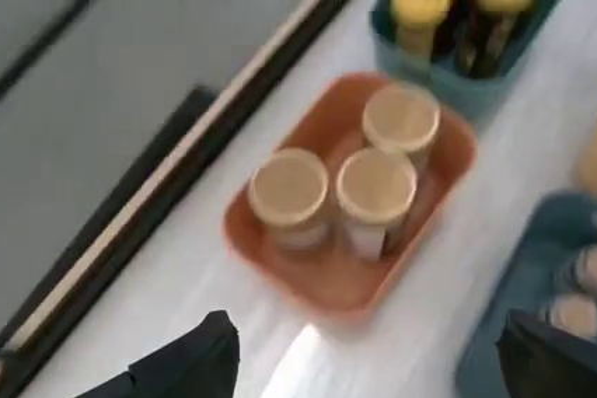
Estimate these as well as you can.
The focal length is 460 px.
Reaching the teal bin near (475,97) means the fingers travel 128 millimeters to the right, 51 millimeters up and 349 millimeters forward.
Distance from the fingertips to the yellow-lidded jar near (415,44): 378 millimeters.
